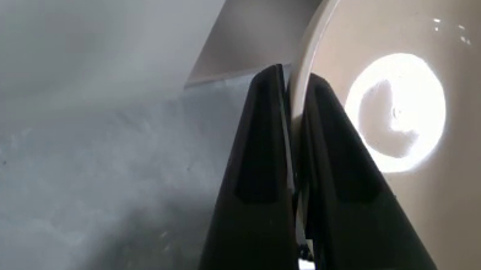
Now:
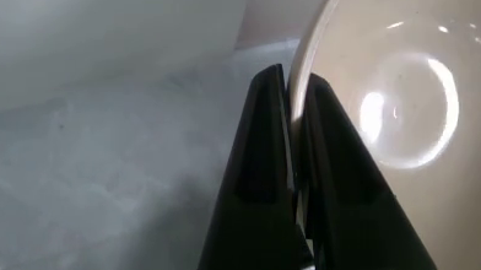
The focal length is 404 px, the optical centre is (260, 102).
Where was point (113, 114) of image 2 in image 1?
[59, 149]
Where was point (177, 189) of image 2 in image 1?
[124, 221]
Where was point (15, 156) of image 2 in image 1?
out of view
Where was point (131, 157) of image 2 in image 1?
[78, 191]
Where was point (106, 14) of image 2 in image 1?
[85, 53]
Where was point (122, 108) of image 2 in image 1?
[68, 143]
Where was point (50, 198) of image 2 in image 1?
out of view
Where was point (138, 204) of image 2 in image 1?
[84, 238]
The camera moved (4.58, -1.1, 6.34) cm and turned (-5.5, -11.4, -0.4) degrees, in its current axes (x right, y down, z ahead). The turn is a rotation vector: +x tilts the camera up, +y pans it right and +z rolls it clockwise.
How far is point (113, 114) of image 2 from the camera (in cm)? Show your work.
In image 1: (59, 149)
Lens distortion: small
With the camera's turn undone = (59, 149) rotated by (5.5, 11.4, 0.4) degrees = (152, 107)
Shift in x = 152 − 113 = 39 px
Pixels from centre = 152 − 260 = -108 px
Depth = (focal length × move right − pixels from centre × move ahead) ÷ shift = (404 × 4.58 − (-108) × 6.34) ÷ 39 = (1850.32 − (-684.72)) ÷ 39 = 2535.04 ÷ 39 = 65.0 cm
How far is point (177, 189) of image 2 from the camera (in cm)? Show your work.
In image 1: (124, 221)
Lens distortion: small
With the camera's turn undone = (124, 221) rotated by (5.5, 11.4, 0.4) degrees = (210, 175)
Shift in x = 210 − 177 = 33 px
Pixels from centre = 210 − 260 = -50 px
Depth = (focal length × move right − pixels from centre × move ahead) ÷ shift = (404 × 4.58 − (-50) × 6.34) ÷ 33 = (1850.32 − (-317)) ÷ 33 = 2167.32 ÷ 33 = 65.7 cm
